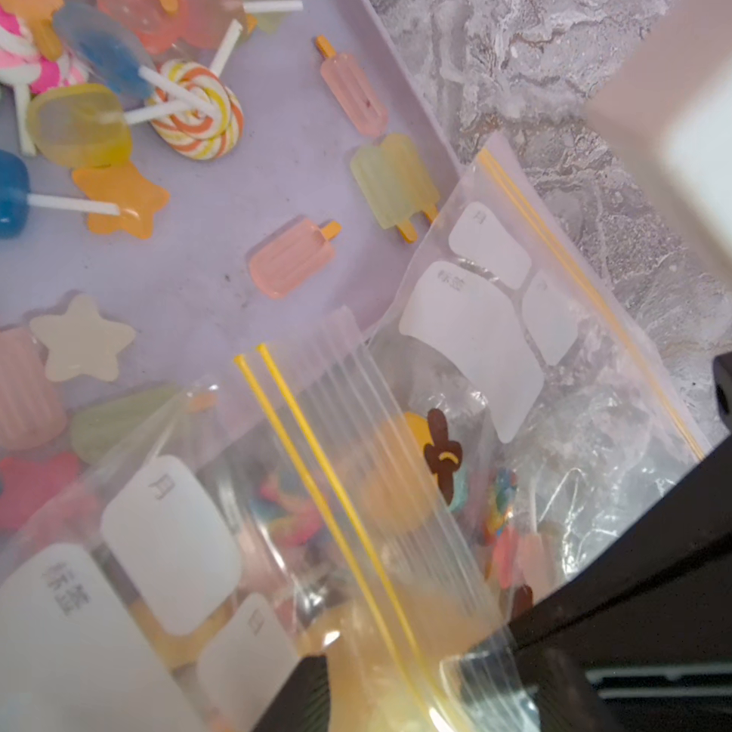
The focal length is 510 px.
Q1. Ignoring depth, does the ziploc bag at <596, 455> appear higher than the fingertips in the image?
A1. Yes.

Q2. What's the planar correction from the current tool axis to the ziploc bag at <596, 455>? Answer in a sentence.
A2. It's 6.3 cm right and 2.5 cm down in the gripper's frame.

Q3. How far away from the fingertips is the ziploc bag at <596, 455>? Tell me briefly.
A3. About 12.6 cm from the ziploc bag at <596, 455>.

